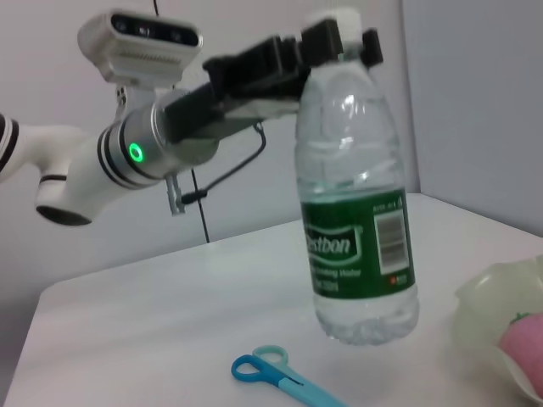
### Does the scissors seen at (x=281, y=373) lie beyond 60 cm of the camera?
Nope.

### The surface at (x=264, y=325) is how far from the camera, in cm? Answer in a sentence.
It's roughly 52.1 cm from the lens.

### Is the bottle seen at (x=361, y=229) farther from the camera than the surface at (x=525, y=272), or is it the other way around? Answer in a sentence.
That's the surface at (x=525, y=272).

### Which one is deeper in the image, the surface at (x=183, y=294) or the surface at (x=250, y=203)? Answer in a sentence.
The surface at (x=250, y=203) is further away.

### The surface at (x=429, y=261) and the surface at (x=422, y=54): which is further from the camera? Answer in a sentence.
The surface at (x=422, y=54), it's more distant.

### Measure how far the scissors seen at (x=281, y=373) and the surface at (x=183, y=294) are from each other. Report lengths in cm. Tell me briefly.
About 23.5 cm, straight-line.

